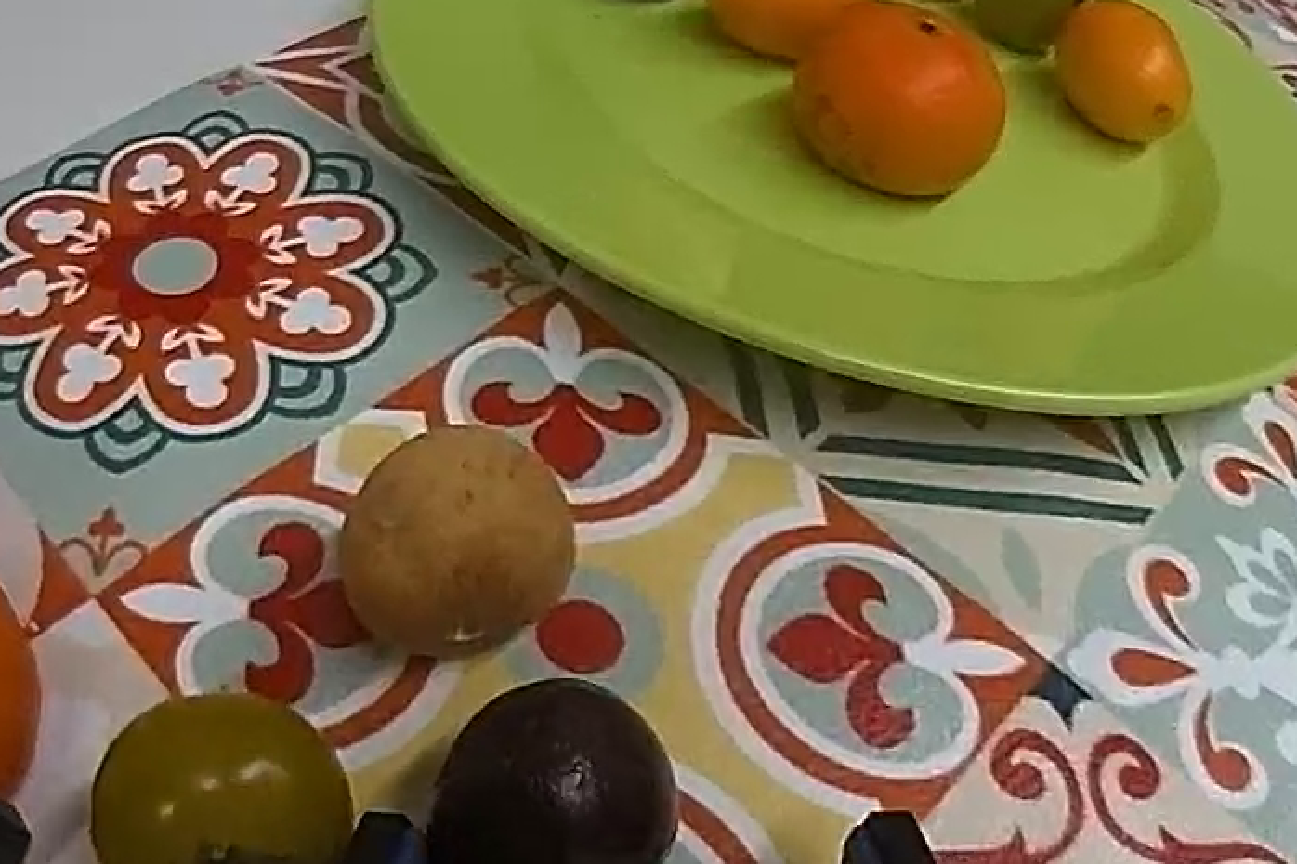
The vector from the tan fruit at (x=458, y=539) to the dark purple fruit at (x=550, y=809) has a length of 3.3 cm.
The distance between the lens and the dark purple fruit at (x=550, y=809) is 11.5 cm.
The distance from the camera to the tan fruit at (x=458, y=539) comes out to 13.0 cm.
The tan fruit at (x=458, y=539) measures 2.9 cm across.
